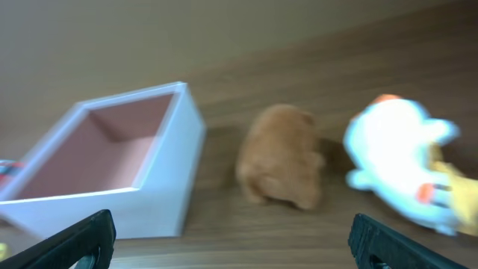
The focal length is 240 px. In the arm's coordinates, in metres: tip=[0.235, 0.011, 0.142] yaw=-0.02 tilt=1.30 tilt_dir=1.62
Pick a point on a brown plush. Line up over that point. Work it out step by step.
Brown plush: at (279, 161)
Going straight down, the gripper lands: below the picture
Error right in the picture ≈ 0.018 m
Error up in the picture ≈ 0.105 m
Picture right, in the arm's axes = (cos(yaw), sin(yaw)) = (cos(-0.02), sin(-0.02)) = (1.000, -0.020)
Picture up, in the arm's axes = (-sin(yaw), cos(yaw)) = (0.020, 1.000)
Move = error right · picture right + error up · picture up = 0.018 · (1.000, -0.020) + 0.105 · (0.020, 1.000) = (0.020, 0.105) m
Target = tip + move = (0.235, 0.011) + (0.020, 0.105) = (0.255, 0.116) m
Distance to move = √(0.020² + 0.105²) = 0.107 m
Already lined up (within 0.02 m)? 0.107 ≥ 0.02, so no
